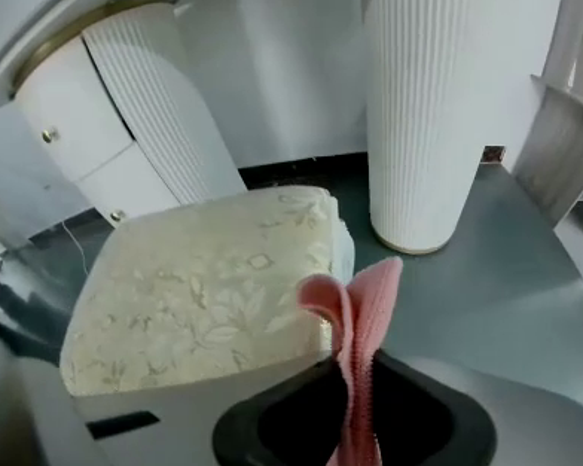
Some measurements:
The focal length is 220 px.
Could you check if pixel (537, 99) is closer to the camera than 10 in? no
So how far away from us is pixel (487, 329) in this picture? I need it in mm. 375 mm
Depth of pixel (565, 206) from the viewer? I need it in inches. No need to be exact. 15 in
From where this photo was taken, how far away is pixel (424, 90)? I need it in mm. 276 mm
